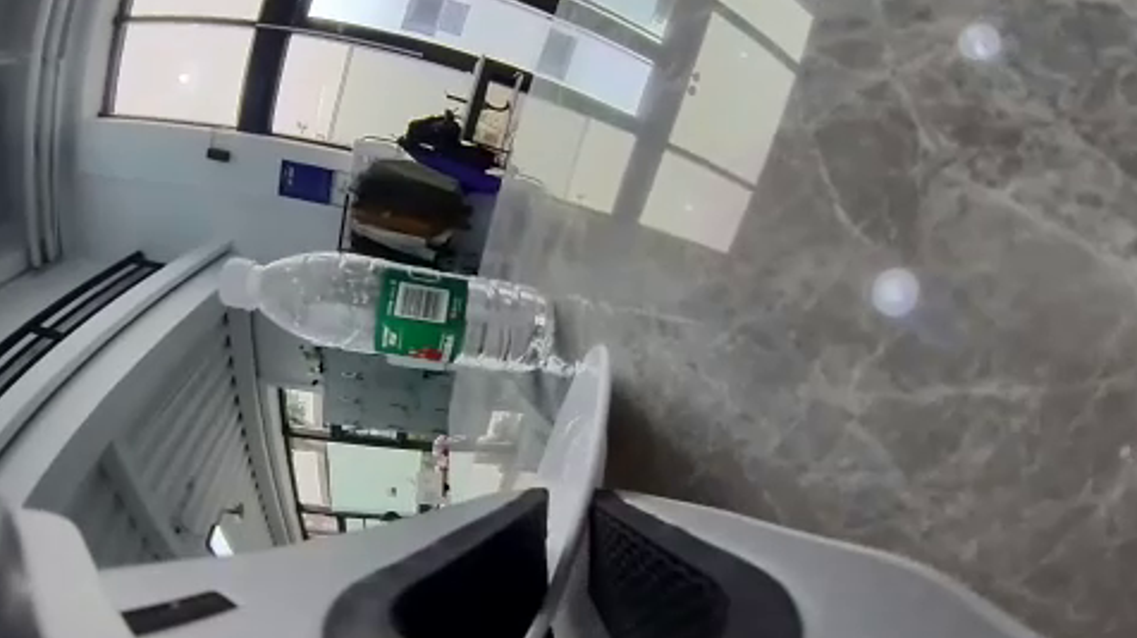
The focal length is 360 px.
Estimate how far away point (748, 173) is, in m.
0.13
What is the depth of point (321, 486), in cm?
438.6
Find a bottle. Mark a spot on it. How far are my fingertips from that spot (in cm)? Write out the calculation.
Where the fingertips would meet: pixel (537, 483), depth ≈ 10.7 cm
Bottle: pixel (347, 302), depth ≈ 23.0 cm
Forward = object depth - fingertip depth = 23.0 - 10.7 = 12.3 cm
Right of the fingertips ≈ -14.1 cm
Down from the fingertips ≈ -6.2 cm
Straight-line distance = √(forward² + right² + down²) = √(12.3² + (-14.1)² + (-6.2)²) = 19.7 cm
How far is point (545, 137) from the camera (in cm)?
41.3
